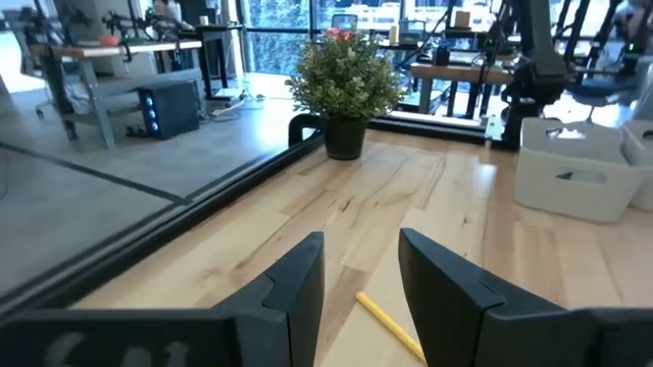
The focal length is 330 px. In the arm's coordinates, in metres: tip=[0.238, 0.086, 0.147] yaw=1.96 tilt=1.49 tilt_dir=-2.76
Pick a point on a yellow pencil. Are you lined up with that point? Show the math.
Yellow pencil: pixel (400, 332)
Spot straight below the gripper: below the image
Offset right in the image ≈ 0.053 m
Offset up in the image ≈ 0.106 m
Image right, in the arm's axes = (cos(yaw), sin(yaw)) = (cos(1.96), sin(1.96)) = (-0.379, 0.925)
Image up, in the arm's axes = (-sin(yaw), cos(yaw)) = (-0.925, -0.379)
Move = offset right × image right + offset up × image up = 0.053 × (-0.379, 0.925) + 0.106 × (-0.925, -0.379) = (-0.118, 0.009) m
Goal = tip + move = (0.238, 0.086) + (-0.118, 0.009) = (0.120, 0.095) m
Length of the move = √((-0.118)² + 0.009²) = 0.118 m
Lined up (within 0.02 m)? 0.118 ≥ 0.02, so no
